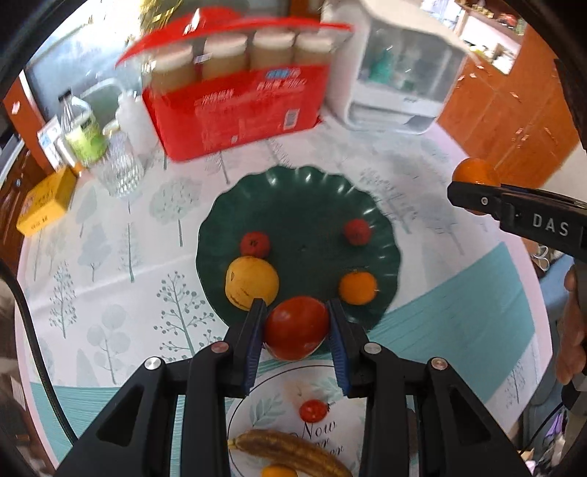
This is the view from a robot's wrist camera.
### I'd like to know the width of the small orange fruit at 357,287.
4.2 centimetres wide.

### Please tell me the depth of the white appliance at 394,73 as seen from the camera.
Roughly 29.1 centimetres.

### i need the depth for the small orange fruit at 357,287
Approximately 22.2 centimetres.

